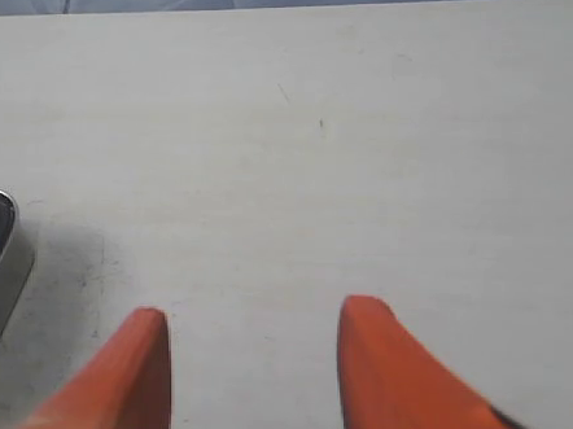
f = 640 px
Query: So how far away from us is the spot at pixel (243, 371) in this picture? In centimeters, please. Roughly is fine. Reply in plain English.
Result: It's about 47 cm away.
Query: Please tell me the depth of the spot at pixel (252, 35) as seen from the camera. In centimeters, please. Roughly is fine. Reply in plain English.
Result: Close to 70 cm.
Query: Taking depth into account, what's the distance between the spot at pixel (479, 210) and the spot at pixel (252, 35)? In centimeters, please. Roughly is fine. Reply in plain English.
Result: 32 cm
Query: Report the point-to-point distance between the spot at pixel (416, 96) and the spot at pixel (267, 189). In centimeters, please. Roughly is fine. Reply in plain English.
Result: I'd say 18 cm.
Query: What's the depth to the spot at pixel (416, 96)? In centimeters, please. Roughly is fine. Reply in plain English.
Result: Approximately 62 cm.
